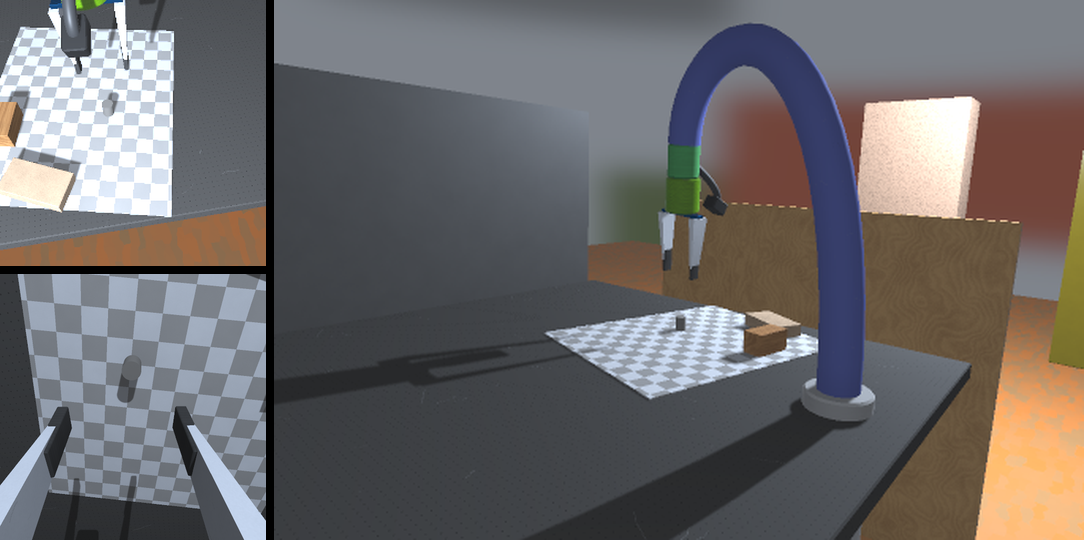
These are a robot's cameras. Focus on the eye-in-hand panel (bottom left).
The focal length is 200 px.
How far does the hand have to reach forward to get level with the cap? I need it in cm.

8.1 centimetres.

